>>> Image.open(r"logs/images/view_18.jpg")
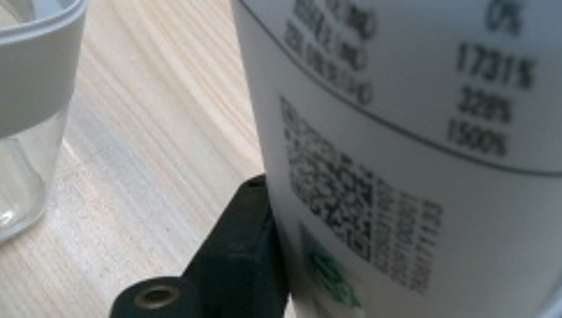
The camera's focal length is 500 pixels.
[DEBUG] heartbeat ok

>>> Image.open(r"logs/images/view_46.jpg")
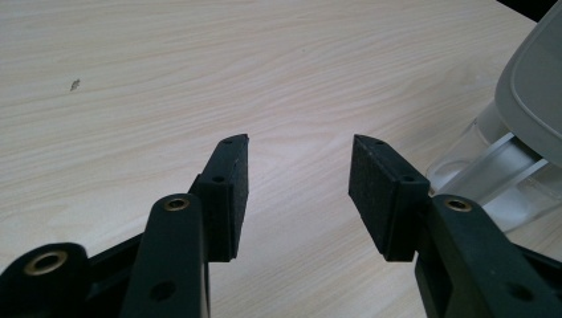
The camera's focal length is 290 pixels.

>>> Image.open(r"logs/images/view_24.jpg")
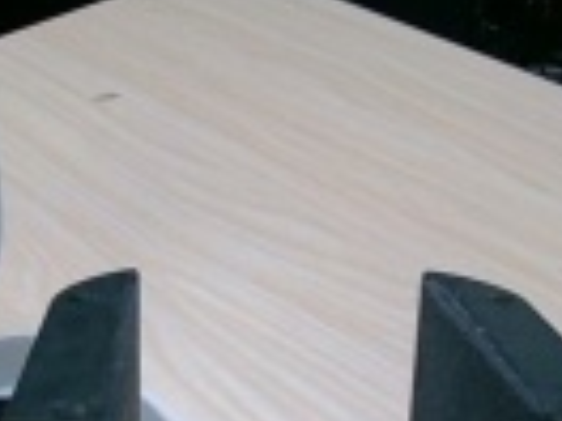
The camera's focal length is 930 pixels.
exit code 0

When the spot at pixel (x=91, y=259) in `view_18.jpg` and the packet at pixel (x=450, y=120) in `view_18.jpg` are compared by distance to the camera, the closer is the packet at pixel (x=450, y=120) in `view_18.jpg`.
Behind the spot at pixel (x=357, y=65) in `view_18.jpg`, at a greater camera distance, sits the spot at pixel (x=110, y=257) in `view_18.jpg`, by 16.1 cm.
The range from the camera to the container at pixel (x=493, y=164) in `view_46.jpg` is 15.4 cm.
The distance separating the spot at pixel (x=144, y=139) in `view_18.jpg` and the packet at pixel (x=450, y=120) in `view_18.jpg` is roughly 21.7 cm.
